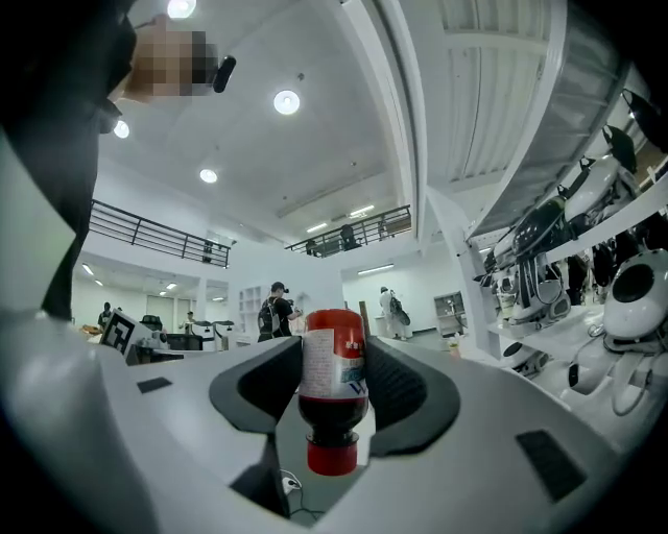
Depth of the surface at <254, 231> from the viewer?
6.79 m

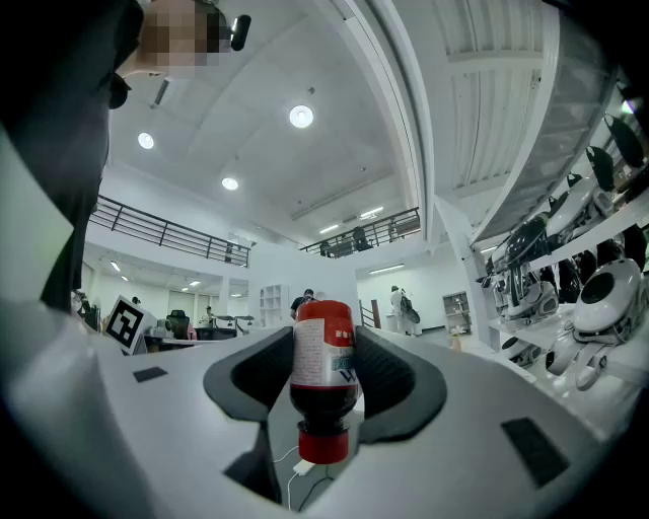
Depth of the surface at <292, 138> from the viewer?
3.84 m

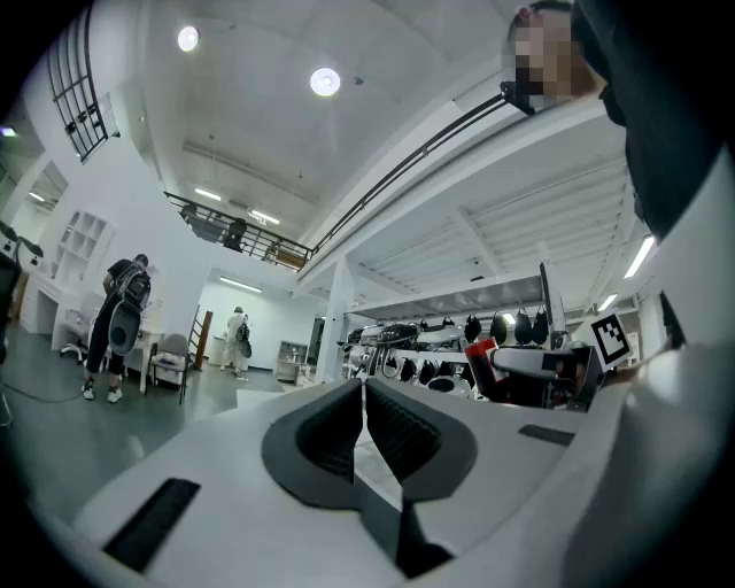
Depth of the surface at <476, 155> from the viewer?
1.00 m

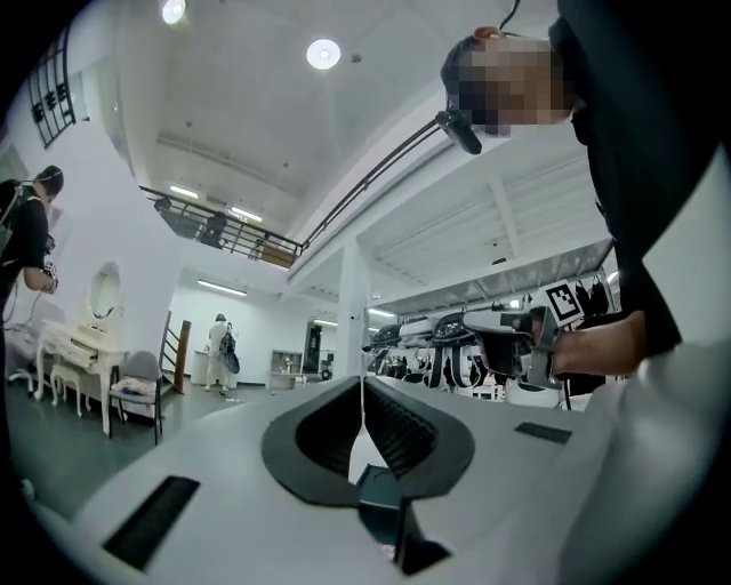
Depth of the surface at <503, 290> from the viewer?
1.11 m

